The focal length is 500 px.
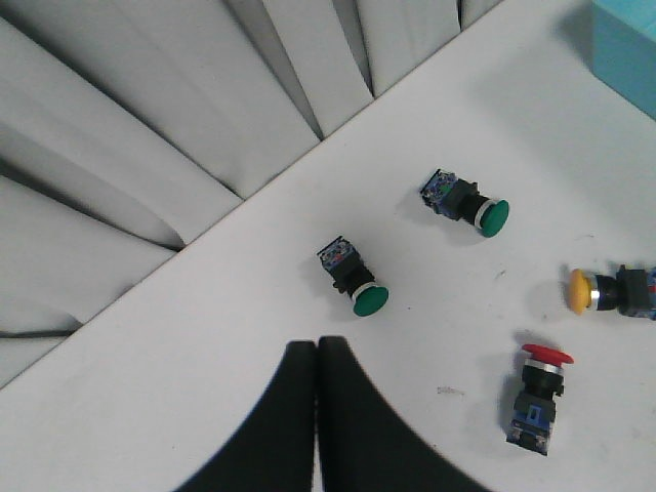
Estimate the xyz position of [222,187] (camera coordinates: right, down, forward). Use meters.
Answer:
(-0.118, -0.043, 0.563)

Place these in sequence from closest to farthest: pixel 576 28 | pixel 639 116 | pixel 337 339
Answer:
pixel 337 339 → pixel 639 116 → pixel 576 28

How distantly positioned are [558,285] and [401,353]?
0.508 feet

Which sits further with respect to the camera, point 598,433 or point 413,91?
point 413,91

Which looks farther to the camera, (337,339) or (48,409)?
(48,409)

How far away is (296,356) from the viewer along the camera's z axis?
0.10 metres

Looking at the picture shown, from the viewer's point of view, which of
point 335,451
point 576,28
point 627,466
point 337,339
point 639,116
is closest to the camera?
point 335,451

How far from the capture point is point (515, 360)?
44.6 cm

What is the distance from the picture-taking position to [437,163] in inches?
21.44

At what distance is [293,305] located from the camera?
1.774ft

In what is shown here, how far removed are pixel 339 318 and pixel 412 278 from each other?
0.09 metres

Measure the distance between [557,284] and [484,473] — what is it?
6.85 inches

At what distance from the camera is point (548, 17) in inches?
22.16

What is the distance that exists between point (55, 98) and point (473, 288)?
381 mm

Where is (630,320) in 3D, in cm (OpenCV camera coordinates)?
(25.3, 7.9, 42.7)

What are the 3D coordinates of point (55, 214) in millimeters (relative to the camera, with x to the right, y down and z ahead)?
(-236, -10, 441)

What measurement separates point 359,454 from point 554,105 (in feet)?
1.75

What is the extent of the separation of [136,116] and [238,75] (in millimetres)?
94

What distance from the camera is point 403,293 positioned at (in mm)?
504

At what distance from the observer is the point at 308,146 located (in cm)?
59.5

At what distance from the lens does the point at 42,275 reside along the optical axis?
497mm

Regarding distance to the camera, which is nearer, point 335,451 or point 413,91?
point 335,451

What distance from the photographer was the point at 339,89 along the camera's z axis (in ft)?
1.76
